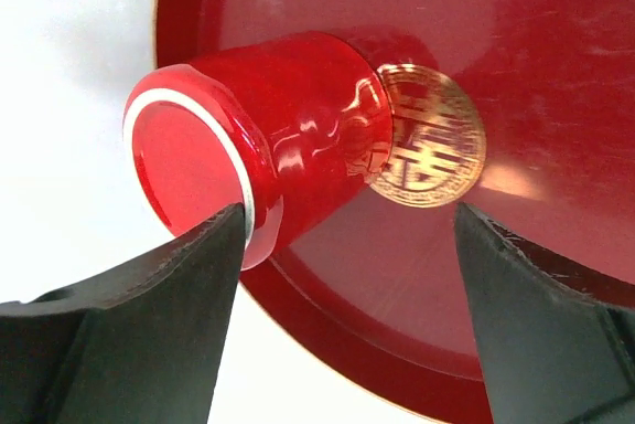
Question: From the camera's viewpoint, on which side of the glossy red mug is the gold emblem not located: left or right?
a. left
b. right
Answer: a. left

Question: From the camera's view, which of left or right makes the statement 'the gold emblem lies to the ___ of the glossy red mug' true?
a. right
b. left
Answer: a. right

